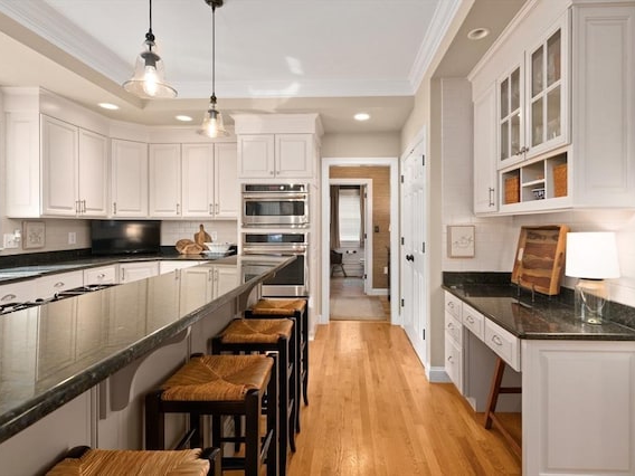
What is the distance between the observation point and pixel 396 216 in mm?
4861

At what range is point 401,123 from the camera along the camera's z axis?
14.5ft

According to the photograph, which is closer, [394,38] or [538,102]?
[538,102]

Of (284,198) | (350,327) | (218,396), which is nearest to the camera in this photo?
(218,396)

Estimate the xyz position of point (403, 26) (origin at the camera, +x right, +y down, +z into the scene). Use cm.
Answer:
(62, -154, 279)

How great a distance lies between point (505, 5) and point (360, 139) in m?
2.90

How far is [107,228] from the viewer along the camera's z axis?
15.3ft

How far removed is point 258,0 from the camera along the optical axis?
2498 millimetres

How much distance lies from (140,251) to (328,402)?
320 cm

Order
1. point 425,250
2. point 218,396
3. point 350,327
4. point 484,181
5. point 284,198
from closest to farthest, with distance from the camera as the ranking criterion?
point 218,396 → point 484,181 → point 425,250 → point 284,198 → point 350,327

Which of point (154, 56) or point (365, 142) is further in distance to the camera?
point (365, 142)

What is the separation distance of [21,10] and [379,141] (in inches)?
140

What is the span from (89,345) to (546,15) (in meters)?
2.39

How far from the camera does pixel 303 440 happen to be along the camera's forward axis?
7.68 feet

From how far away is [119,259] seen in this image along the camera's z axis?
13.7ft

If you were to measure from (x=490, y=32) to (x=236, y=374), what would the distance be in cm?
241

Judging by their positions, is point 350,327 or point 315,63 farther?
point 350,327

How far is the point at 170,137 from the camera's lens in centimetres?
471

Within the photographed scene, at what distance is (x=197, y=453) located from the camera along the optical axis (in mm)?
916

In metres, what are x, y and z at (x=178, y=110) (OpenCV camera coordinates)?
(-1.43, -1.32, 4.05)

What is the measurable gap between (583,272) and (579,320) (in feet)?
0.89

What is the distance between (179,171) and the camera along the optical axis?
4717mm

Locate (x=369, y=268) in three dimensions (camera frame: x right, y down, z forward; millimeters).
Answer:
(991, 581, 7301)
